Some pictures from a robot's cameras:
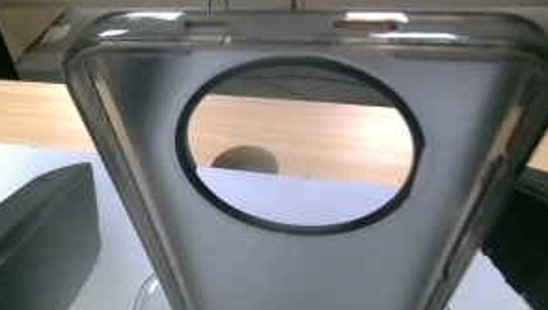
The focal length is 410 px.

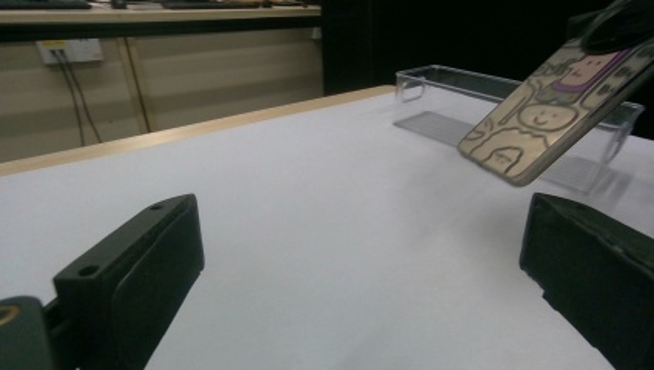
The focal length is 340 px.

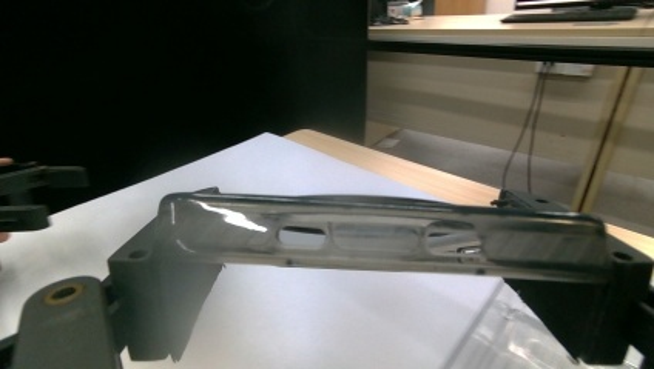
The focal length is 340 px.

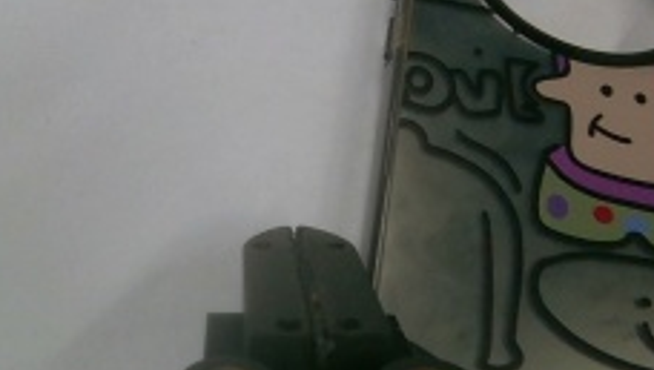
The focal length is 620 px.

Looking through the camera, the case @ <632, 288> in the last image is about 115 millimetres away.
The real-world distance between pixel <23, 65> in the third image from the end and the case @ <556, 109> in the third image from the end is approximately 1467 millimetres.
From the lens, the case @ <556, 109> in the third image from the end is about 218 millimetres away.
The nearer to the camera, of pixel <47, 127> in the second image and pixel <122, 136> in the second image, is pixel <47, 127> in the second image.
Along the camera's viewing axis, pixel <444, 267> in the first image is 88 millimetres out.
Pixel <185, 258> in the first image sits 115 millimetres from the camera.
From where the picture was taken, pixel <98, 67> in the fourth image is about 131 millimetres away.
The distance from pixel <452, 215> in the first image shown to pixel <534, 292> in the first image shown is 24 millimetres.
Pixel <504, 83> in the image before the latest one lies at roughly 1335 millimetres from the camera.
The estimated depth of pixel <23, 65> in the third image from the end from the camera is 1081 millimetres.
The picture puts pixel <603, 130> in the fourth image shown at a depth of 131 millimetres.
